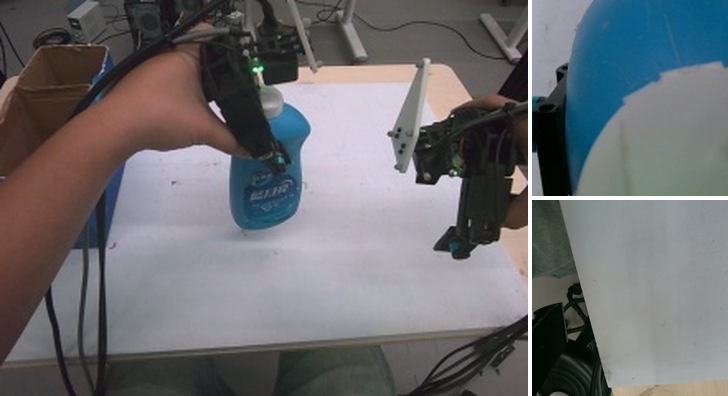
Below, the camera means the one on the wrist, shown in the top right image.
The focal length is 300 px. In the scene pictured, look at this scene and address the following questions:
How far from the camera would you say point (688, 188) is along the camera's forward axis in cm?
6.0

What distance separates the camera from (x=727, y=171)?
0.199ft

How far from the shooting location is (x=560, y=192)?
10.3 cm

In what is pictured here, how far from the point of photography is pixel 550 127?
0.319ft

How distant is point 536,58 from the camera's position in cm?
29.1

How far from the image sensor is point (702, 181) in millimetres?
60

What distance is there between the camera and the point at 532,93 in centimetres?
29.1

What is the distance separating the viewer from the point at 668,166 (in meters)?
0.06

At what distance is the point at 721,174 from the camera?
0.06m
